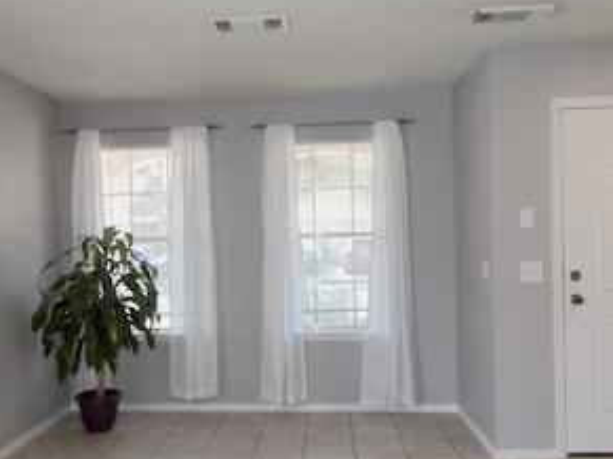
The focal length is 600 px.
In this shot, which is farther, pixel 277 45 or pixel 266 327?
pixel 266 327

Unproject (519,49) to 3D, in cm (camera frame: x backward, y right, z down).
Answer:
(-369, 125, -106)

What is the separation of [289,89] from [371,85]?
613mm

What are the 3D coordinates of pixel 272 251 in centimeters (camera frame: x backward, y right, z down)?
(-468, -28, 18)

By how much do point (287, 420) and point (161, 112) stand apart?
263 cm

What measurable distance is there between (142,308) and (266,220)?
3.86ft

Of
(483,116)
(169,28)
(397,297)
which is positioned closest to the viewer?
(169,28)

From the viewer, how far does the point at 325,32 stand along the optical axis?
3.32 m

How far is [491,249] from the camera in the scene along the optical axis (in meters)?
3.73

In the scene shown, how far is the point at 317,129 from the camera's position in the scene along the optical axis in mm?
4767

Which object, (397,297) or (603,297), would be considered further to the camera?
(397,297)

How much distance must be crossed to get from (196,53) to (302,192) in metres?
1.57

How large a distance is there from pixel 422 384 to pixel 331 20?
9.54ft

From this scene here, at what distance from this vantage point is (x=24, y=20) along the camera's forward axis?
297 centimetres

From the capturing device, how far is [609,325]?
3686 millimetres

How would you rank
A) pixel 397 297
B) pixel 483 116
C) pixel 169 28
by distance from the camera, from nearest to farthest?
pixel 169 28 → pixel 483 116 → pixel 397 297

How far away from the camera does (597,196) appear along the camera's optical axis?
12.2ft

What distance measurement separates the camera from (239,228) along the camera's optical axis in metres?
4.81

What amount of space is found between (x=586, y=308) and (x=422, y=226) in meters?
1.43

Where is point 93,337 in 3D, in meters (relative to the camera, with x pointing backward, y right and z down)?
(-4.04, -1.49, 0.76)

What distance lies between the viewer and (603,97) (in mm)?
3696

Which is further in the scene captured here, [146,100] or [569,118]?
[146,100]

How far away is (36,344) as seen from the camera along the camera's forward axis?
13.8ft
